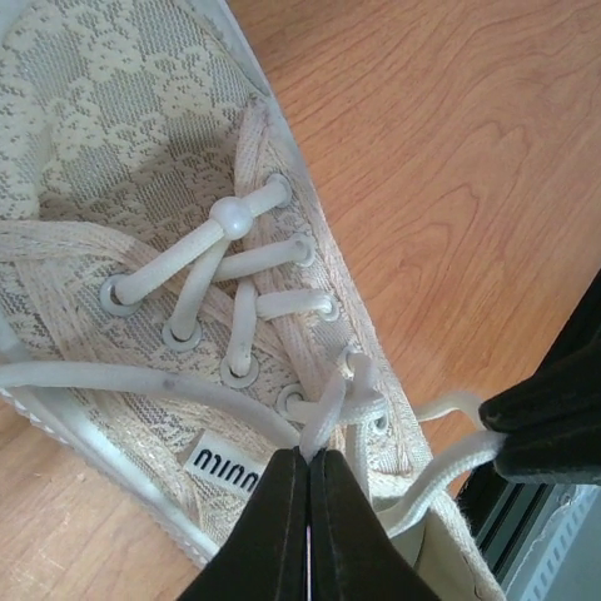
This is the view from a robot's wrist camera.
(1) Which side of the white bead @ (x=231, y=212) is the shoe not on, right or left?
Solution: right
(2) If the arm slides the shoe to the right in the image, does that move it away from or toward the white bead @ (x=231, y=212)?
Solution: toward
